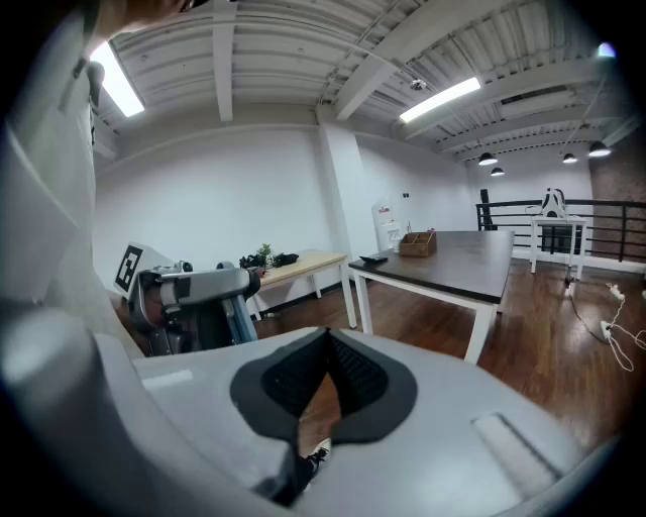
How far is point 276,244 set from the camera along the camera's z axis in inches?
78.75

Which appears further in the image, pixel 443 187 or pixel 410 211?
pixel 443 187

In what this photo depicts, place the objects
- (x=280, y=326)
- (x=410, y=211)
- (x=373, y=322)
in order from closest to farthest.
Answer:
(x=373, y=322), (x=280, y=326), (x=410, y=211)

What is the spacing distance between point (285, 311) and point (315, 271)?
1.153 metres

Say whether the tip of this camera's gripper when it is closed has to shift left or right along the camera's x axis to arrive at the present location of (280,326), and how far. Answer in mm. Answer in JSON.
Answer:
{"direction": "left", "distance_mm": 549}

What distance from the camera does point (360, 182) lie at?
84.80 inches

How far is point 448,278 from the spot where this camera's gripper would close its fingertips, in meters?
0.599

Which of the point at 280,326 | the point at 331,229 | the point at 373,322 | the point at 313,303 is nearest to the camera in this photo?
the point at 373,322

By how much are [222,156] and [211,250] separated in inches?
49.06

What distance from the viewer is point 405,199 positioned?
294.9 cm

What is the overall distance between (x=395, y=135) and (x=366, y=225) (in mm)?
2255

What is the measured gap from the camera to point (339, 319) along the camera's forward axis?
1.583m

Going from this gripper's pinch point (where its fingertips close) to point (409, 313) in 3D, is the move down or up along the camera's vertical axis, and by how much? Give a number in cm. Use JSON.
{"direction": "down", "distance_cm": 55.3}

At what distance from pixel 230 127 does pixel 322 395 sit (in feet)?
9.709

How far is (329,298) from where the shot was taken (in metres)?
2.089

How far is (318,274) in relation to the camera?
2172 mm

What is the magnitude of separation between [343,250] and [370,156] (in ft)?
6.105

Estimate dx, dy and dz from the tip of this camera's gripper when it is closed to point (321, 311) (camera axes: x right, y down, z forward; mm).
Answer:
(-67, 657, 1702)

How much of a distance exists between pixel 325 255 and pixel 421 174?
348.5 centimetres

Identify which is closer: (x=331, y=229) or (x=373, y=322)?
(x=373, y=322)

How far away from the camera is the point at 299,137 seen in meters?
1.937

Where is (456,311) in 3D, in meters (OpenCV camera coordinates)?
(1.250, 0.559, 1.166)

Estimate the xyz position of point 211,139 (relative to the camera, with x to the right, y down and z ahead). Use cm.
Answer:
(-154.2, -151.7, 145.2)

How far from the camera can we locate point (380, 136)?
2444mm

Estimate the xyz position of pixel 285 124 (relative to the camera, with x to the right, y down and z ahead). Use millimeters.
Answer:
(-603, -1841, 1753)

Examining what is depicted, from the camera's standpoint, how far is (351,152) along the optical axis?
2.039 m

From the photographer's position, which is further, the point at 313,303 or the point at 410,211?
the point at 410,211
